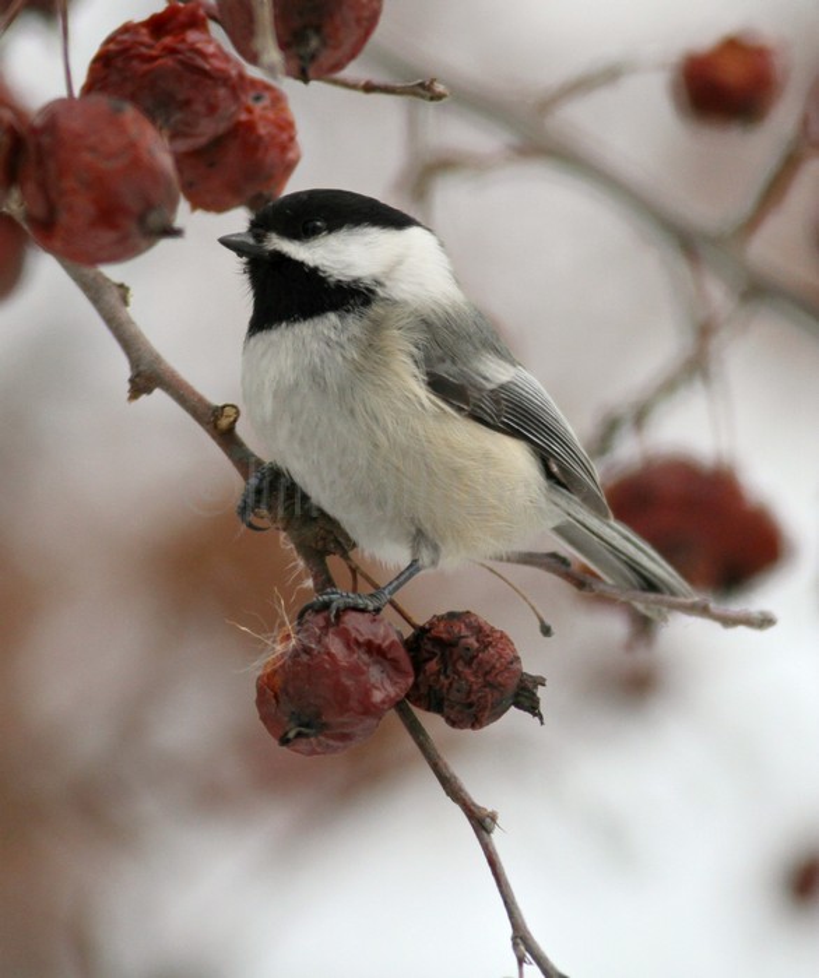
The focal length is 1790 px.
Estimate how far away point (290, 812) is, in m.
0.402
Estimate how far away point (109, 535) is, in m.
0.400
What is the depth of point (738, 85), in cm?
36.7
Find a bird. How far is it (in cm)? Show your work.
Location: (411, 403)
Endpoints: (248, 227), (675, 595)
Size in the image = √((675 − 248)² + (595 − 227)²) = 564 px
Physical size ≈ 11.2 cm
Depth = focal length × physical size ÷ size in the image = 1790 × 11.2 ÷ 564 = 35.5 cm
